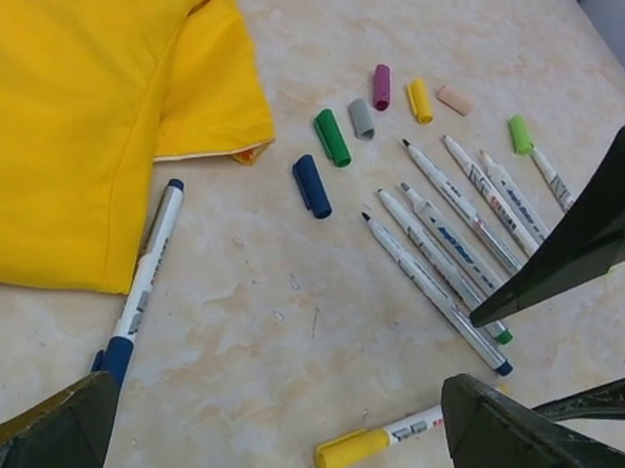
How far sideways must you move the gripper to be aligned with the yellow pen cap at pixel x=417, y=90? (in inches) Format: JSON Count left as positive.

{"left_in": -4.3}

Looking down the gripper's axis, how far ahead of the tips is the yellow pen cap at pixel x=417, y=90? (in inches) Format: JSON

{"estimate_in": 13.6}

